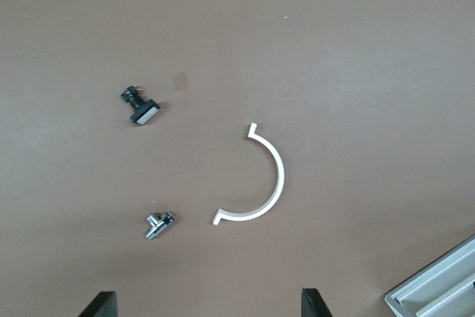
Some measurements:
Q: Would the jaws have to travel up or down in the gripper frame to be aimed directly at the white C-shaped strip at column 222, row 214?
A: Down.
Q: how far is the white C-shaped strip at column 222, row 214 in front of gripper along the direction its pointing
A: About 0.403 m.
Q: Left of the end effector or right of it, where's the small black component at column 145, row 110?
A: Left.
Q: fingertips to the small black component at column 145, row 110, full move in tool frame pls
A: Left: 0.138 m / up: 0.146 m / forward: 0.395 m.
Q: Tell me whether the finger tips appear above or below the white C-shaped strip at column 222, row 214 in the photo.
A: Below.
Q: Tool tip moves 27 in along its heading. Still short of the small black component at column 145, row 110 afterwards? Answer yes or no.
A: No.
